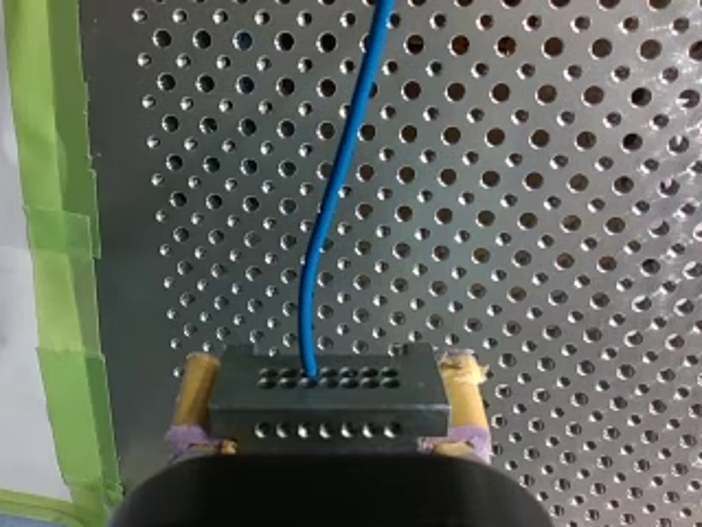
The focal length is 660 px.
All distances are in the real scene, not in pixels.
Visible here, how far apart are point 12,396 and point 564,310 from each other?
1.103 ft

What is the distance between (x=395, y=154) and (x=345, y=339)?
0.109 meters

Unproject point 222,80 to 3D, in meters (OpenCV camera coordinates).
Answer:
(-0.061, -0.087, 0.314)

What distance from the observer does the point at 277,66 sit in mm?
307

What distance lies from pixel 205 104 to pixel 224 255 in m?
0.082

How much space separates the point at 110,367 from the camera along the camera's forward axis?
1.308 feet

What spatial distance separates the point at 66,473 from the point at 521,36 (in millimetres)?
388

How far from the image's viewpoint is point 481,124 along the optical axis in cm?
30.9

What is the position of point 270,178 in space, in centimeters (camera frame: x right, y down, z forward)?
(-4.1, -4.3, 33.6)

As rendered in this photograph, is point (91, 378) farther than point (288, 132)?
Yes

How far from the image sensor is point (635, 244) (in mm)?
330

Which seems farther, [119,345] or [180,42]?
[119,345]

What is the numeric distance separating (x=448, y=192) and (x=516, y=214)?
35mm

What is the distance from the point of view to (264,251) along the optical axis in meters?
0.354

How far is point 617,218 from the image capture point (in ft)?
1.068

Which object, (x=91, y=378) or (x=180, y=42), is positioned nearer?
(x=180, y=42)

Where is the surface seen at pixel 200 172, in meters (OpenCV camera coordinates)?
(-0.077, -0.047, 0.339)

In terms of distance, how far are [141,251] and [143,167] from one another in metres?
0.049

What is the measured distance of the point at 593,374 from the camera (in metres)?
0.357

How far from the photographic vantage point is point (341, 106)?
0.311m

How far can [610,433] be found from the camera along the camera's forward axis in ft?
1.227
